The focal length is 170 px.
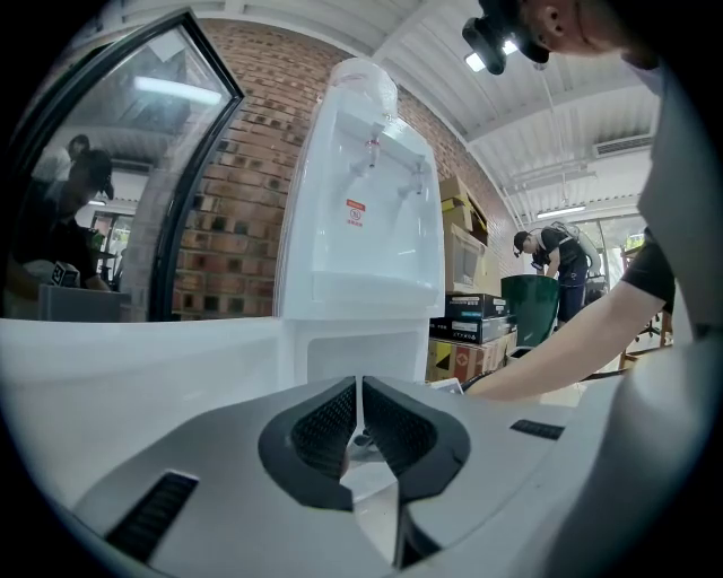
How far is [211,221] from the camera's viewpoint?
0.397m

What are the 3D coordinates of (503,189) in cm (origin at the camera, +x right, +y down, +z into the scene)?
(289.6, -203.2, 261.7)

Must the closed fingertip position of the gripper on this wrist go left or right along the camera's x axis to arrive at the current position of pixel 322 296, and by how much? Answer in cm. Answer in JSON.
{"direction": "left", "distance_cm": 5.4}

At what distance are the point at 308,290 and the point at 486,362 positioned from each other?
20.74 inches

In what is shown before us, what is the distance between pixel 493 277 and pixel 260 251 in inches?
37.48

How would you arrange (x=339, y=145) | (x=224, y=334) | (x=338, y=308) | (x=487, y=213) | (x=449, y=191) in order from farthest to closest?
(x=487, y=213)
(x=449, y=191)
(x=339, y=145)
(x=338, y=308)
(x=224, y=334)

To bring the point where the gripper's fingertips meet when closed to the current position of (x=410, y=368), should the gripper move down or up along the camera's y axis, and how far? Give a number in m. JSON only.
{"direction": "down", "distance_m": 0.117}

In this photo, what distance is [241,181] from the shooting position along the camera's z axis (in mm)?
439

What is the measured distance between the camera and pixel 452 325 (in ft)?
1.780

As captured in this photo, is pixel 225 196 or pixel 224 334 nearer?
pixel 224 334

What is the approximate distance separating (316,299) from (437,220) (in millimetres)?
301

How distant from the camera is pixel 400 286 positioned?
0.807ft

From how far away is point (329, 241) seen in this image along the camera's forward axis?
0.230 metres

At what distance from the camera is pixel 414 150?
0.305 m

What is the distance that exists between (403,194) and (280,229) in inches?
16.07

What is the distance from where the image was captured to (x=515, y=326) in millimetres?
719

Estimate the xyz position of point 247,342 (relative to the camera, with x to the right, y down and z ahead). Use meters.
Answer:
(-0.110, 0.053, 0.141)

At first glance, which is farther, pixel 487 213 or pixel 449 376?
pixel 487 213

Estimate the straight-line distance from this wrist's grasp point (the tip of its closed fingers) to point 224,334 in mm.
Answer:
134

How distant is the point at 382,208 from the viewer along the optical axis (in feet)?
0.937

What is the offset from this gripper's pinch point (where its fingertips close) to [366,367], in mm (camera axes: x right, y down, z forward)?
(-1, 86, 170)

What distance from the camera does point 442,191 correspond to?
1.902 feet

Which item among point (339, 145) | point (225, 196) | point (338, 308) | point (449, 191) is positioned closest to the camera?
point (338, 308)

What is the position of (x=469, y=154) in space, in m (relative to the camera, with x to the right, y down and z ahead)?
(1.407, -1.764, 1.680)

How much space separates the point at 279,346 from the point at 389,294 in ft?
0.506

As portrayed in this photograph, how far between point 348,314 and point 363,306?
0.022 metres

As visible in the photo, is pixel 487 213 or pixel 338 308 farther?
pixel 487 213
